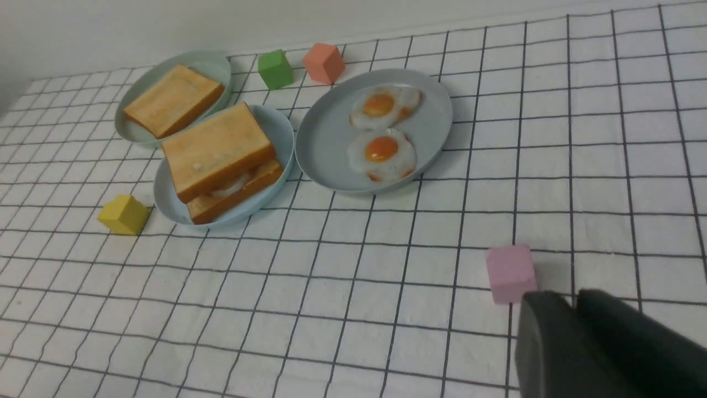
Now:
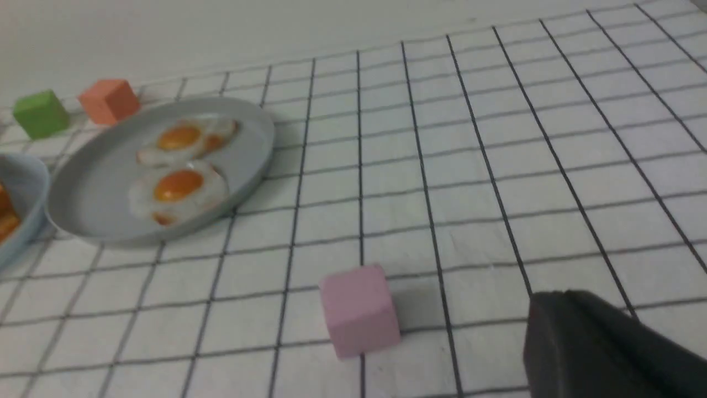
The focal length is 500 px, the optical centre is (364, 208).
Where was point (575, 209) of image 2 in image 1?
[691, 214]
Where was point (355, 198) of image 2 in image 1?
[513, 178]
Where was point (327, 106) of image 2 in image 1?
[494, 83]
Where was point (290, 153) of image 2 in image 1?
[462, 128]
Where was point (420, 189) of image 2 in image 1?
[565, 177]
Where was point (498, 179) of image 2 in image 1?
[632, 177]
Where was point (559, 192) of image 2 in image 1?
[681, 196]
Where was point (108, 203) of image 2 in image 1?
[333, 158]
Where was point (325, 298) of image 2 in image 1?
[489, 264]
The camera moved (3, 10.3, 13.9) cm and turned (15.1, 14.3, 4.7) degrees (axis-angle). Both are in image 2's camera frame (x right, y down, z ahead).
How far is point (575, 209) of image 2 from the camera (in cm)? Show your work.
Same point in image 1: (691, 214)
Lens distortion: small
Corrected for the turn = (691, 214) rotated by (-15.1, -14.3, -4.7) degrees = (546, 321)
Shift in y = 321 - 209 = 112 px
Pixels from centre = 321 - 208 = 113 px
Depth = (focal length * move down - pixels from centre * move ahead) / shift = (500 * 10.3 - 113 * 13.9) / 112 = (5150 - 1570.7) / 112 = 3579.3 / 112 = 32.0 cm
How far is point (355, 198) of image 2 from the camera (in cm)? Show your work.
Same point in image 1: (513, 178)
Lens distortion: small
Corrected for the turn = (513, 178) rotated by (-15.1, -14.3, -4.7) degrees = (387, 303)
Shift in y = 303 - 198 = 105 px
Pixels from centre = 303 - 208 = 95 px
Depth = (focal length * move down - pixels from centre * move ahead) / shift = (500 * 10.3 - 95 * 13.9) / 105 = (5150 - 1320.5) / 105 = 3829.5 / 105 = 36.5 cm
